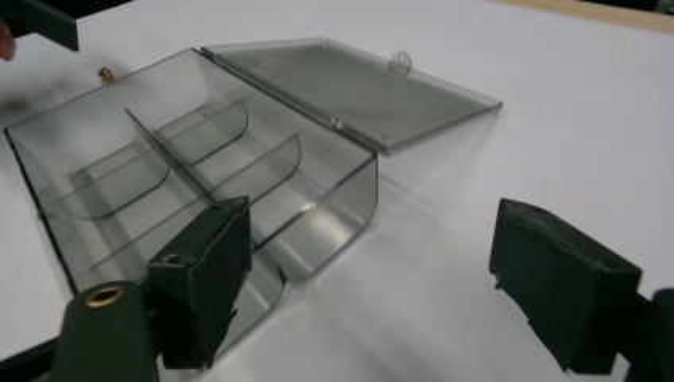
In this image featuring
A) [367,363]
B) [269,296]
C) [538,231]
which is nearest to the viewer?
[538,231]

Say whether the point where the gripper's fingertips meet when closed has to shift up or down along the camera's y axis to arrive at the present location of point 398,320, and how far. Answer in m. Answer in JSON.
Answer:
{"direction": "down", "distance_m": 0.049}

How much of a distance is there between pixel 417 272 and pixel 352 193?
49 mm

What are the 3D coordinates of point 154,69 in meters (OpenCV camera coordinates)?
(-0.125, -0.084, 0.236)

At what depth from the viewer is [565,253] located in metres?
0.070

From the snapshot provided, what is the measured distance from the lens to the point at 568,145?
0.207 metres

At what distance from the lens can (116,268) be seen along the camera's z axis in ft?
0.579

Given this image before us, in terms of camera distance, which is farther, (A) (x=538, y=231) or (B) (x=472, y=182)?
(B) (x=472, y=182)

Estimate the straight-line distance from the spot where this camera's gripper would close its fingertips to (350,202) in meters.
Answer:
0.048

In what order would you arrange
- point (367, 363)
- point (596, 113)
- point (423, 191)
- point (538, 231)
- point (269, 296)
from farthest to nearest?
point (596, 113) > point (423, 191) > point (269, 296) > point (367, 363) > point (538, 231)

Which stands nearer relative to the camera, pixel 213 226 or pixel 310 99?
pixel 213 226

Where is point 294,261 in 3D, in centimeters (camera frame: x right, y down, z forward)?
(-1.8, 3.1, 15.1)

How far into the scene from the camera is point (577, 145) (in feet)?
0.677

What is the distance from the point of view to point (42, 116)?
20.5 centimetres

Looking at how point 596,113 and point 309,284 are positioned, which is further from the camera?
point 596,113

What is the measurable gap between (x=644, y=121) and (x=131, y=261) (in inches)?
12.28

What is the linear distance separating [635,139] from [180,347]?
257 millimetres

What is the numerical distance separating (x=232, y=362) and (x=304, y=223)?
6.6 cm

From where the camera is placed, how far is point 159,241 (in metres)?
0.188

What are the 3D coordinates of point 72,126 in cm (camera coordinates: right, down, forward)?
(-16.8, -4.1, 21.8)

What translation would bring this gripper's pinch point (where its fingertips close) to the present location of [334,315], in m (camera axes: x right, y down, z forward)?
(-0.010, 0.049, 0.041)

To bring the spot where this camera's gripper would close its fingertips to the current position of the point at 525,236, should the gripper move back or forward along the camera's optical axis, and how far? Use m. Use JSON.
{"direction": "back", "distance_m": 0.030}

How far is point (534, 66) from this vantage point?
0.883 feet

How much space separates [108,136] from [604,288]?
10.85 inches

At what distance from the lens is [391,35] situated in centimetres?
32.9

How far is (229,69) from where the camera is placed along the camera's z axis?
0.221 metres

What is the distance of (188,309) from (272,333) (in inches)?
3.76
